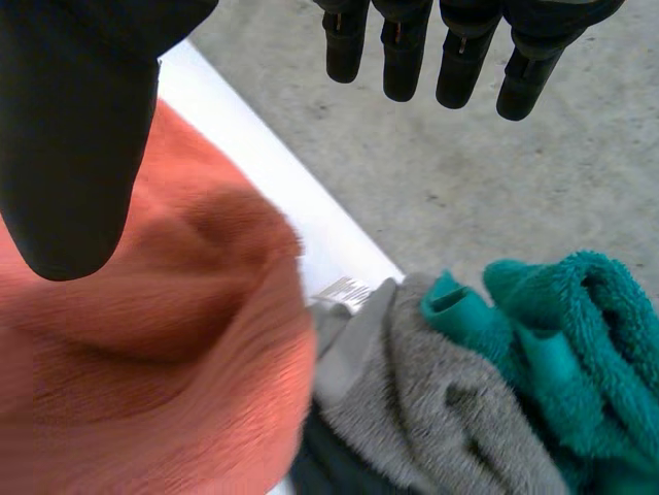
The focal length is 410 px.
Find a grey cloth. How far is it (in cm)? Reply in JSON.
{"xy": [426, 411], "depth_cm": 17.6}
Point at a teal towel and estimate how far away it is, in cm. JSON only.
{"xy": [566, 366], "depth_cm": 16.2}
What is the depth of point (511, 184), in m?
0.541
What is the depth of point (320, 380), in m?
0.194
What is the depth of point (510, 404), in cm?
17.6
